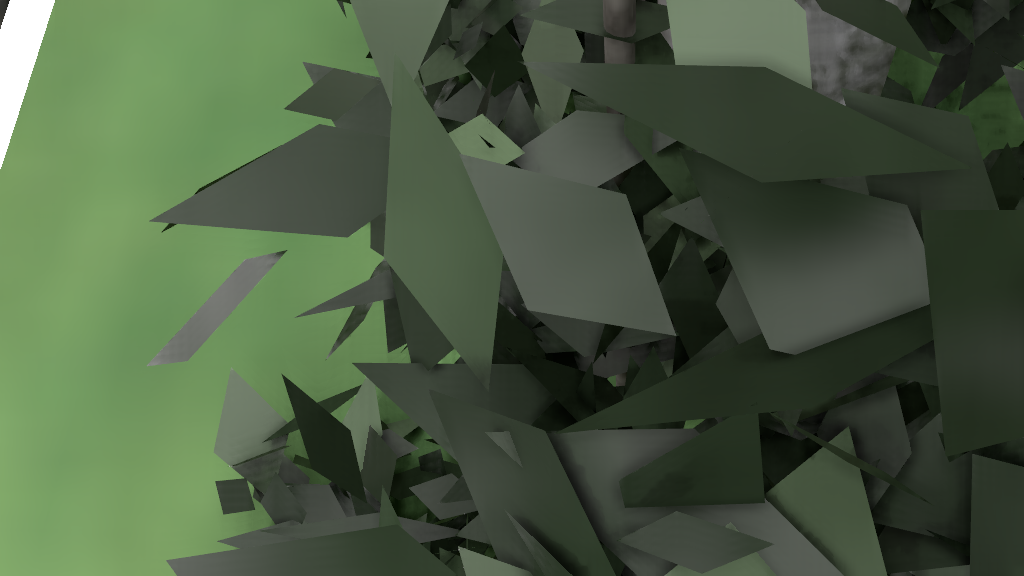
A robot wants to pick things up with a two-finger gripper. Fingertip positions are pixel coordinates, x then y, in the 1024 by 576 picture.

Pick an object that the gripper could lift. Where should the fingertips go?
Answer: [[207, 480], [263, 492]]

